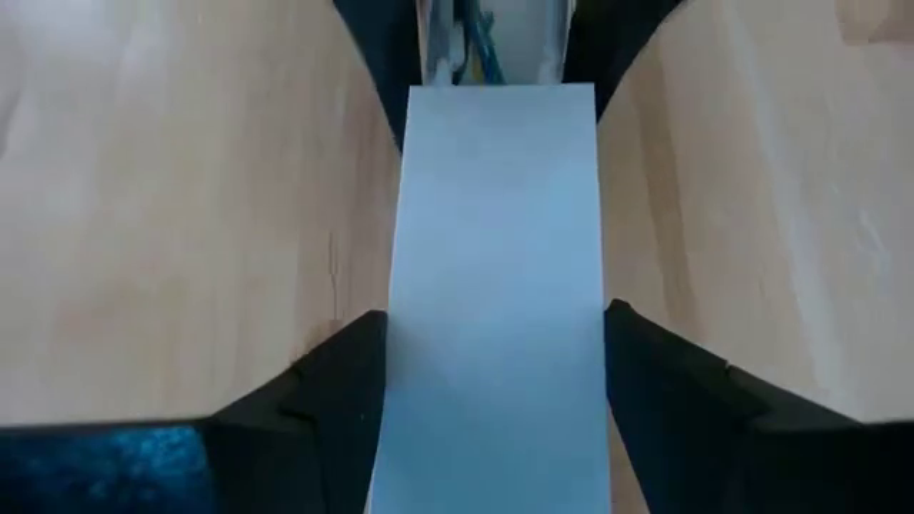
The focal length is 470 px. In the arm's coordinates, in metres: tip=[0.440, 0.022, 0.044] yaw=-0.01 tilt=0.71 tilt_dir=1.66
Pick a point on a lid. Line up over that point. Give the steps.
Lid: pixel (491, 286)
Spot straight below the gripper: (499, 336)
Offset right in the image ~ -0.001 m
Offset up in the image ~ 0.009 m
Image right, in the arm's axes = (cos(yaw), sin(yaw)) = (cos(-0.01), sin(-0.01)) = (1.000, -0.010)
Image up, in the arm's axes = (-sin(yaw), cos(yaw)) = (0.010, 1.000)
Move = offset right * image right + offset up * image up = -0.001 * (1.000, -0.010) + 0.009 * (0.010, 1.000) = (-0.001, 0.009) m
New position = tip + move = (0.440, 0.022) + (-0.001, 0.009) = (0.439, 0.031) m
Length of the move = sqrt((-0.001)**2 + 0.009**2) = 0.009 m
Lined up to begin with (within 0.02 m)? 0.009 < 0.02, so yes
